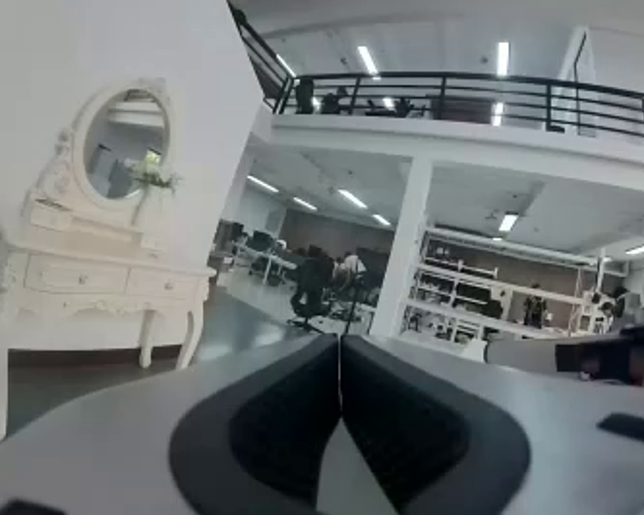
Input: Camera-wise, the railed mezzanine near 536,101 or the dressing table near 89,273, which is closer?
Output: In the comparison between the railed mezzanine near 536,101 and the dressing table near 89,273, the closer to the camera is the dressing table.
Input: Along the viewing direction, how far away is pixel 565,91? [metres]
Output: Along the camera's viewing axis, pixel 565,91 is 2.39 metres out.
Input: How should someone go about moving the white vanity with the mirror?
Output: Lift it gently, keeping the mirror steady
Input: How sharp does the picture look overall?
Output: Rather soft and slightly blurry
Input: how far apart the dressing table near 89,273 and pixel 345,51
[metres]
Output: The dressing table near 89,273 and pixel 345,51 sit about 5.50 metres from each other.
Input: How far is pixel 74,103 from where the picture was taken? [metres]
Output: In this image, the depth of pixel 74,103 is roughly 0.94 metres.
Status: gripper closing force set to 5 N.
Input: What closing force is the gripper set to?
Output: The gripper's closing force is set to 5 N.
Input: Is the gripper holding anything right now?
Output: No, there is nothing visible between its fingers.
